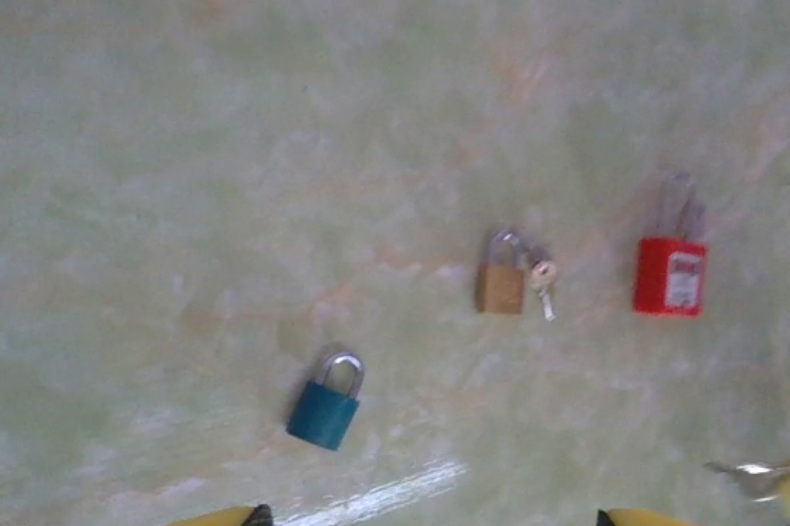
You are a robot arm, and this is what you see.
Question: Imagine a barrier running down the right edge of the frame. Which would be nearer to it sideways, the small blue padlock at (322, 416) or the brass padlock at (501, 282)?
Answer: the brass padlock

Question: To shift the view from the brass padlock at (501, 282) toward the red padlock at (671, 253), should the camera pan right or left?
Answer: right

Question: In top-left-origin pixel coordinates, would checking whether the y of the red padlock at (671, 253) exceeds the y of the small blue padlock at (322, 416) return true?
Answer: no

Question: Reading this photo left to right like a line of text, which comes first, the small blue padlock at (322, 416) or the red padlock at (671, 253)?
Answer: the small blue padlock

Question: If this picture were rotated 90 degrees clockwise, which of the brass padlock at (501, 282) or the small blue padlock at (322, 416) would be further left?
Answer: the small blue padlock

